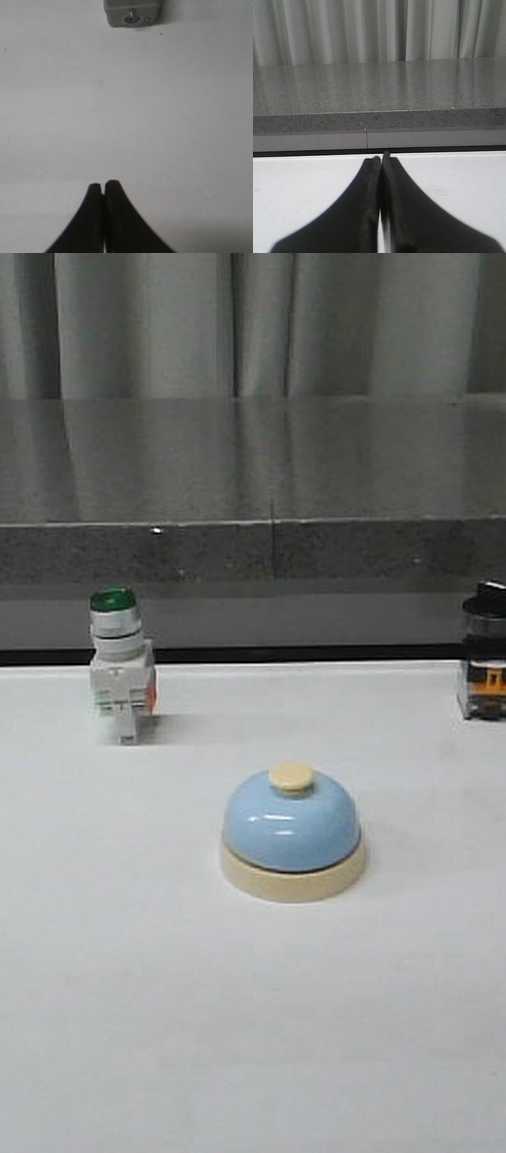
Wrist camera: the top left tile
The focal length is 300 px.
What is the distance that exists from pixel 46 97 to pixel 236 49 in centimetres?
21.6

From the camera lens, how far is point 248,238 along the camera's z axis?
0.283 meters

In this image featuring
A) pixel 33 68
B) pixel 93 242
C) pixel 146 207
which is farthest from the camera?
pixel 33 68

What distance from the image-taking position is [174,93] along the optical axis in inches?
13.02

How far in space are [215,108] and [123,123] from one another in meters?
0.097

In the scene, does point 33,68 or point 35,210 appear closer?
point 35,210

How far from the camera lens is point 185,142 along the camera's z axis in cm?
31.3

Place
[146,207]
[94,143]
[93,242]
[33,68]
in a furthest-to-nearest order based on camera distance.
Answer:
1. [33,68]
2. [94,143]
3. [146,207]
4. [93,242]

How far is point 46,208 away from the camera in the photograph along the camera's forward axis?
11.70 inches

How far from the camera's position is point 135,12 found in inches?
12.93

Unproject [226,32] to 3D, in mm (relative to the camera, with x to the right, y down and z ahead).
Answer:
(111, -105, 351)

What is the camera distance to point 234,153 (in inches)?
12.09

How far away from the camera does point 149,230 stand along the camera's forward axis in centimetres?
8.2

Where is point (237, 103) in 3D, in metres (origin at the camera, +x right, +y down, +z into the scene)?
(0.114, -0.024, 0.324)

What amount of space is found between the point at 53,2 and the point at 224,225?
1.034ft

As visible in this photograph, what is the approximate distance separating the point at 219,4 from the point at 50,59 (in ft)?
0.677

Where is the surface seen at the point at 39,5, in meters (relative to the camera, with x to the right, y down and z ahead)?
(-0.108, -0.151, 0.370)

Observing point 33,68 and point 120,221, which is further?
point 33,68

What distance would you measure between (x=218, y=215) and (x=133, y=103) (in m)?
0.137

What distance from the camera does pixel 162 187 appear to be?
30.0 cm

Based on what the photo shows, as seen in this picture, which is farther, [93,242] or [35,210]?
[35,210]

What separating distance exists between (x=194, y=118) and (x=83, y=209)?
24.6 centimetres

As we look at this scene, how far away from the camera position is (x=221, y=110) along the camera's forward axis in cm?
32.2
